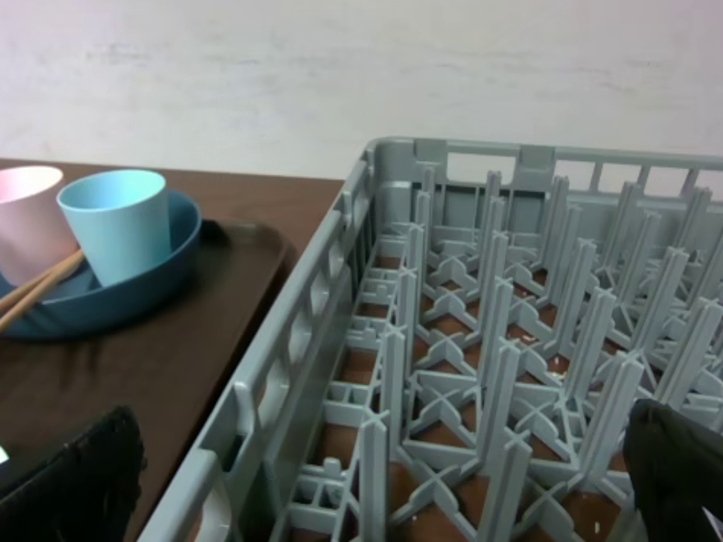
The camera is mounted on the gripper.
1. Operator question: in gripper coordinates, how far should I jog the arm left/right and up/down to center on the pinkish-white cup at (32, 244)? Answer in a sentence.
To line the gripper up with the pinkish-white cup at (32, 244) in its own frame, it should move 26.3 centimetres to the left and 7.0 centimetres down.
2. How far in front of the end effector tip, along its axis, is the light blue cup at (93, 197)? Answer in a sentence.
Only counting the approach direction, the light blue cup at (93, 197) is forward of the fingertip plane by 29.9 centimetres.
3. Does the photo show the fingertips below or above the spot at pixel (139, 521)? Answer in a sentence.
In the photo, the fingertips are above the spot at pixel (139, 521).
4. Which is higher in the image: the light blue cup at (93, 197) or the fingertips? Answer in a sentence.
In the image, the light blue cup at (93, 197) appears higher than the fingertips.
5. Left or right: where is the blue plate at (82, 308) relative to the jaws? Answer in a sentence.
To grasp the blue plate at (82, 308), the jaws have to slide left.
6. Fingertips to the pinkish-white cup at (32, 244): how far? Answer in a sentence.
The pinkish-white cup at (32, 244) lies roughly 38.8 centimetres from the fingertips.
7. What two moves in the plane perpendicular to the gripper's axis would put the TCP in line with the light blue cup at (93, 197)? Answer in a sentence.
The sideways and vertical offset from the gripper's axis to the light blue cup at (93, 197) is 22.0 centimetres to the left and 4.0 centimetres down.
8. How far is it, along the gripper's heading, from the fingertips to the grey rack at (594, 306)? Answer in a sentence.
Counting only the direction the gripper points, the grey rack at (594, 306) is ahead of the jaw tips by 17.7 centimetres.
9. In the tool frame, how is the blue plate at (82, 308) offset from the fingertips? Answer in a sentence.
Measured from the fingertips in the tool frame, the blue plate at (82, 308) lies 19.9 centimetres to the left, 9.5 centimetres down and 22.1 centimetres forward.
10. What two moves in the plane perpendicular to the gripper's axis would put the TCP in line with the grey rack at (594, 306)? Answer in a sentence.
The in-plane displacement from the gripper axis to the grey rack at (594, 306) amounts to 12.7 centimetres to the right and 6.8 centimetres down.
